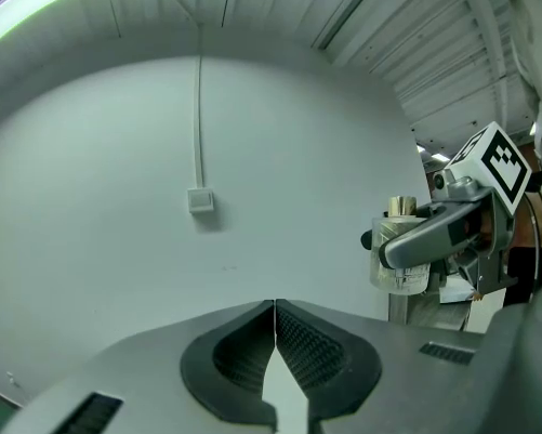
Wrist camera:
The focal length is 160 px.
Prompt: Which one is farther, camera-wise: pixel (355, 82) or pixel (289, 251)?
Response: pixel (355, 82)

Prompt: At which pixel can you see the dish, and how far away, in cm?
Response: No dish in this image.

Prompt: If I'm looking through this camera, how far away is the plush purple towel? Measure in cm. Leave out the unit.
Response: Not in frame.

Prompt: What's the range from the camera to the wall box? Measure in cm. Leave out the unit.
Response: 54.8

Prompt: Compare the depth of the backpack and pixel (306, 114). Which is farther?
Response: Not in frame.

